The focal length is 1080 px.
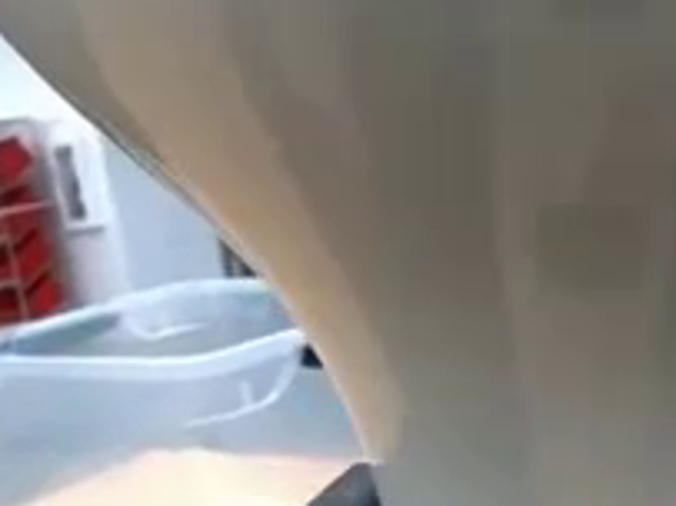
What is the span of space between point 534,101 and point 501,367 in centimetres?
1.9

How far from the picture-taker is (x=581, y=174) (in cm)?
6.3

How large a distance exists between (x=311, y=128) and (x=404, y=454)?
0.088 feet

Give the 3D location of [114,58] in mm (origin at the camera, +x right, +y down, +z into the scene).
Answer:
(-14, -12, 72)

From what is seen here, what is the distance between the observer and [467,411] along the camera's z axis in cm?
7.4

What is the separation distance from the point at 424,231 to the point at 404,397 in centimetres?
1.5

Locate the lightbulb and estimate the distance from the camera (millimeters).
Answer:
[584,224], 64 millimeters

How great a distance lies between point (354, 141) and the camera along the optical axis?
0.067m

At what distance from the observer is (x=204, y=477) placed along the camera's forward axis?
0.874 meters

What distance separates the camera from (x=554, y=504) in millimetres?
75

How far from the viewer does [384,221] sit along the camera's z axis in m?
0.069

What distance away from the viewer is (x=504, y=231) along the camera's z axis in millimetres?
66

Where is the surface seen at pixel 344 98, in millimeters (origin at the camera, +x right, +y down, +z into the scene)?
(1, -9, 65)

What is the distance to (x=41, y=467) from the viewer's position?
39.88 inches
